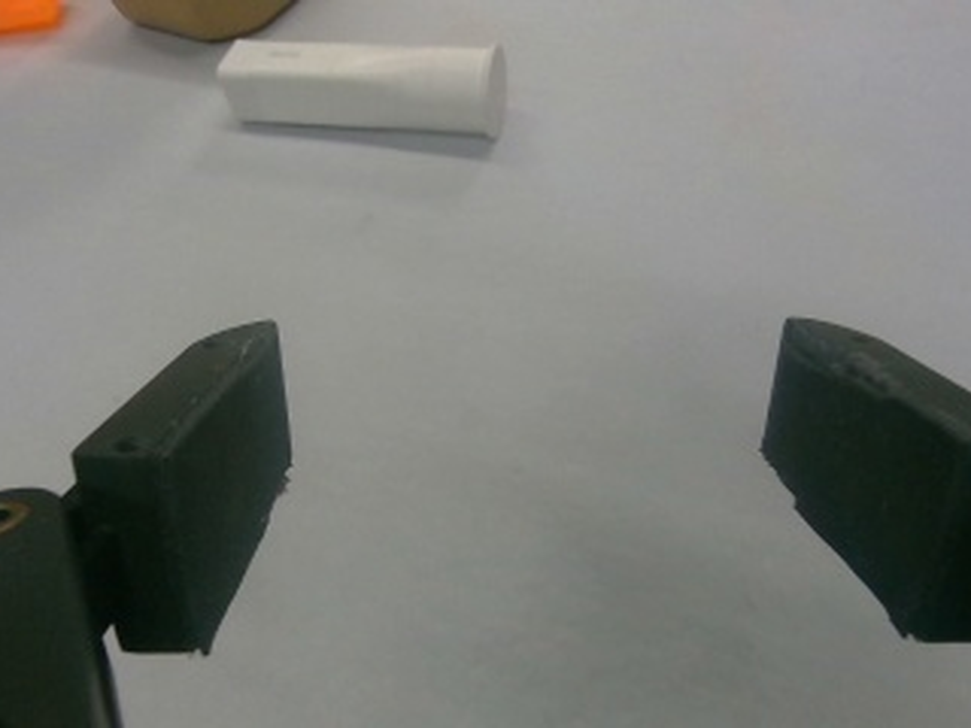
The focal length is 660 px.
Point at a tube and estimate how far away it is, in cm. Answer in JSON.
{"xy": [362, 86], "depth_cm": 19.9}
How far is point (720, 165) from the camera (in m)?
0.195
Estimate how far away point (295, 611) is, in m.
0.132
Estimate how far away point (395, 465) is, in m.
0.148
